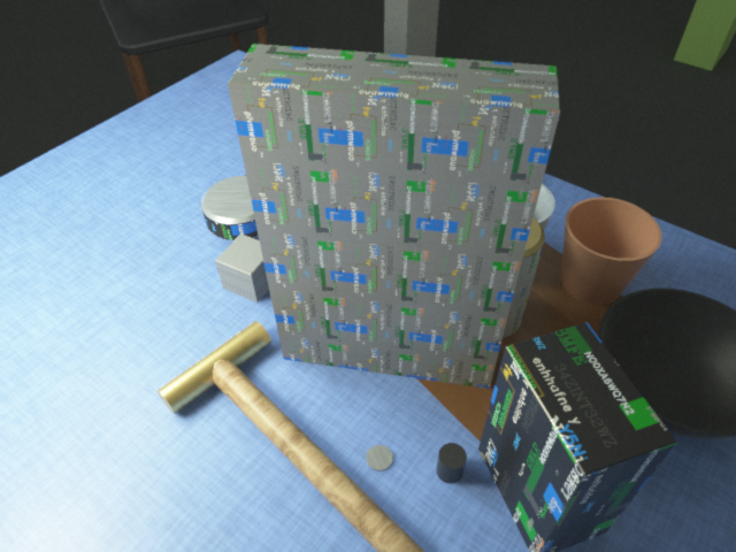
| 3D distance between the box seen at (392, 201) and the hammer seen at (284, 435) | 222mm |
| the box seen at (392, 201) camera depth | 409mm |
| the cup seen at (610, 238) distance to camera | 636mm |
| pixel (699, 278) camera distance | 644mm |
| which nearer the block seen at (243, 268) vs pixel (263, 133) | Pixel (263, 133) |
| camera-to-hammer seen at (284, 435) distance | 498mm |
